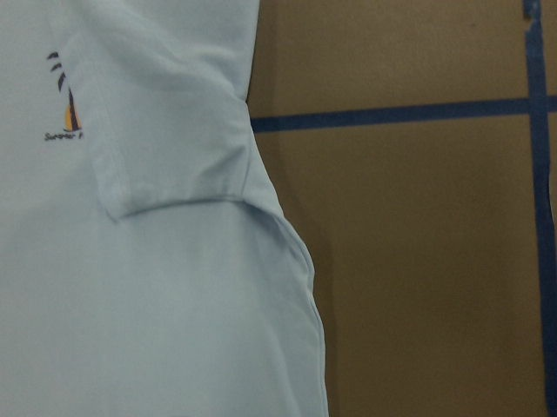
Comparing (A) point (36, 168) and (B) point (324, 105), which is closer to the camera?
(B) point (324, 105)

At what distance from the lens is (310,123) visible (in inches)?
9.90

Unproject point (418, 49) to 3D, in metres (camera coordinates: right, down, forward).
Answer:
(0.084, -0.096, 0.244)

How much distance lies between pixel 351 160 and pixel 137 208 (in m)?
0.14

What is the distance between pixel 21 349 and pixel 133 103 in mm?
183

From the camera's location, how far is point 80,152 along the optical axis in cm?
27.0

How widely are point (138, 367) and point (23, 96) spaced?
0.20 metres

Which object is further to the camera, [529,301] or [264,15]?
[264,15]

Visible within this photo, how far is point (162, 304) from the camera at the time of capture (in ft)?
0.85

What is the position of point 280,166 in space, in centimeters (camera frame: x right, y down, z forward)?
(0.1, -2.6, 25.3)

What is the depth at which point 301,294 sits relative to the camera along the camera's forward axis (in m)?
0.25

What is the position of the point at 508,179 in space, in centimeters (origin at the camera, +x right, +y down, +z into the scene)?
(13.3, -1.6, 23.4)

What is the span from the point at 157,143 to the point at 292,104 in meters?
0.09

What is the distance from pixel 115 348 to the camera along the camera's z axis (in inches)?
10.20

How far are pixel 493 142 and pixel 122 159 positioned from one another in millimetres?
228

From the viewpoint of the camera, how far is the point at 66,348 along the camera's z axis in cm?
26.7

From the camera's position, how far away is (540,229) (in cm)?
23.0

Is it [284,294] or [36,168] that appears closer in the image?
[284,294]

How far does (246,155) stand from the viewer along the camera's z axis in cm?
25.3

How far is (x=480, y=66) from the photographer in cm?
23.8

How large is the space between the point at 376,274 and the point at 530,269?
0.09 m
